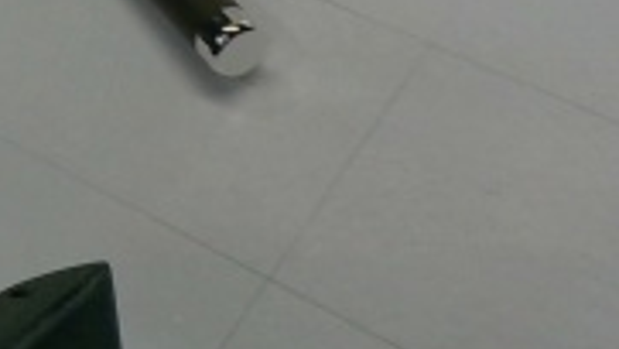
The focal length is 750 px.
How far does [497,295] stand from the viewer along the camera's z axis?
19.2cm

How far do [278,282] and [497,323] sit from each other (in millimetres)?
60

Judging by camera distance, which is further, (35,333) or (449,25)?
(449,25)

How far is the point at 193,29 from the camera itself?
8.99 inches

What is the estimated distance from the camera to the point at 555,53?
0.231 metres

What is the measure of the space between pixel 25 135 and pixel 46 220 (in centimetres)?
3.2

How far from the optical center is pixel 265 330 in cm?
19.7

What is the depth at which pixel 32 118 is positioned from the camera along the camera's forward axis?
0.795 feet

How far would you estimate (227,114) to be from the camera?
23.4 cm

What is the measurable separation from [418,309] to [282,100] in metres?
0.080

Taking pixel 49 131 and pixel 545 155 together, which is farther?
pixel 49 131

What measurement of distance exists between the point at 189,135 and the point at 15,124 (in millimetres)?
54

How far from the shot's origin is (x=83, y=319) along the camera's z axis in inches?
3.36

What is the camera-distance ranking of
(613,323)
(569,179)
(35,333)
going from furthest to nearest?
(569,179)
(613,323)
(35,333)

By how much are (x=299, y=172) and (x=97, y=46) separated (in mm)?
83

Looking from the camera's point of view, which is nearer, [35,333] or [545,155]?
[35,333]

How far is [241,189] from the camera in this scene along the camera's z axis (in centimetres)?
22.0

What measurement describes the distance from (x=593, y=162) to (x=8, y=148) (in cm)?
17.3

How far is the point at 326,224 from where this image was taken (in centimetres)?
21.0

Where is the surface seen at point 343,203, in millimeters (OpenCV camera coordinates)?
(10, 9, 213)

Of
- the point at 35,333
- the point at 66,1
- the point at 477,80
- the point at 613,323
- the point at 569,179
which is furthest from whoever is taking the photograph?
the point at 66,1

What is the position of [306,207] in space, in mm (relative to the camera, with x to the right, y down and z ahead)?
(0, 10, 214)

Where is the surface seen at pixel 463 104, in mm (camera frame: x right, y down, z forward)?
(47, -21, 225)
